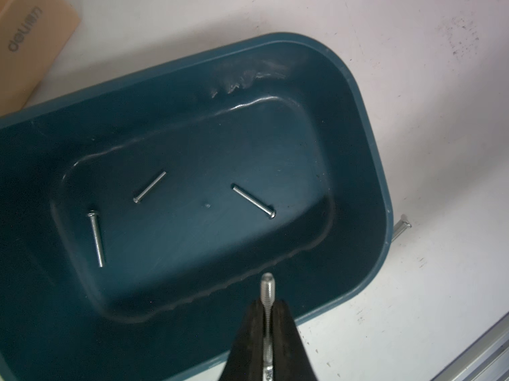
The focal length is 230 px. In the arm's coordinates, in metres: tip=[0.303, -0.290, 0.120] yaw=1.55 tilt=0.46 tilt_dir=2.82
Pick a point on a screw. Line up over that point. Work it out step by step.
Screw: pixel (93, 214)
Spot straight below the gripper: (270, 309)
Error right in the image ≈ -0.127 m
Error up in the image ≈ 0.024 m
Image right, in the arm's axes = (cos(yaw), sin(yaw)) = (cos(1.55), sin(1.55)) = (0.021, 1.000)
Image up, in the arm's axes = (-sin(yaw), cos(yaw)) = (-1.000, 0.021)
Move = error right × image right + error up × image up = -0.127 × (0.021, 1.000) + 0.024 × (-1.000, 0.021) = (-0.027, -0.126) m
Goal = tip + move = (0.303, -0.290) + (-0.027, -0.126) = (0.276, -0.416) m
Distance to move = √((-0.027)² + (-0.126)²) = 0.129 m
Lined up already (within 0.02 m)? 0.129 ≥ 0.02, so no
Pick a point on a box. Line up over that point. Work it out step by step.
Box: pixel (15, 23)
Spot straight below the gripper: (270, 309)
Error right in the image ≈ -0.144 m
Error up in the image ≈ 0.138 m
Image right, in the arm's axes = (cos(yaw), sin(yaw)) = (cos(1.55), sin(1.55)) = (0.021, 1.000)
Image up, in the arm's axes = (-sin(yaw), cos(yaw)) = (-1.000, 0.021)
Move = error right × image right + error up × image up = -0.144 × (0.021, 1.000) + 0.138 × (-1.000, 0.021) = (-0.141, -0.141) m
Goal = tip + move = (0.303, -0.290) + (-0.141, -0.141) = (0.162, -0.431) m
Distance to move = √((-0.141)² + (-0.141)²) = 0.199 m
Lined up already (within 0.02 m)? 0.199 ≥ 0.02, so no
